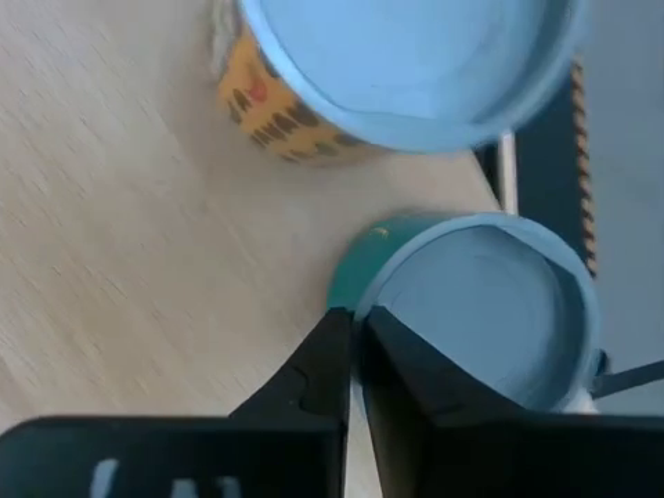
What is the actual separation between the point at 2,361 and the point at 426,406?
15.6cm

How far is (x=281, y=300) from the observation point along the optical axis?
0.176 metres

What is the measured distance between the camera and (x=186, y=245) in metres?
0.163

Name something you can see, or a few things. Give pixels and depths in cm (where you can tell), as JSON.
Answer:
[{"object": "teal can", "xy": [486, 318], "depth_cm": 11.7}, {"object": "orange-labelled can", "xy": [400, 69]}]

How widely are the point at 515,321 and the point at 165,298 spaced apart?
0.118 meters

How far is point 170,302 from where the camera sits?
0.164 metres

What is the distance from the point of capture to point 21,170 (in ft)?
0.478

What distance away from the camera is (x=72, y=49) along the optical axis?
14.6cm

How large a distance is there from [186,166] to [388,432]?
0.394ft

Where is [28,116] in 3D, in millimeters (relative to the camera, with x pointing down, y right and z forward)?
(-44, -101, 145)

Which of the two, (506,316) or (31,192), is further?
(31,192)

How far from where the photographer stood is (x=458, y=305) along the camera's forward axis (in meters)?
0.114

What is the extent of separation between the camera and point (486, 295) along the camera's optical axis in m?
0.116

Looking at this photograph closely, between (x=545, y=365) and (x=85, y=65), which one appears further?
(x=85, y=65)

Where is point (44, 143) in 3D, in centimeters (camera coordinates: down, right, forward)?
(-3.5, -9.6, 14.7)

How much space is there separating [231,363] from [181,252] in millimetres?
47

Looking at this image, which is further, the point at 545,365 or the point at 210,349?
the point at 210,349

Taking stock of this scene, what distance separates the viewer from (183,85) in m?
0.157
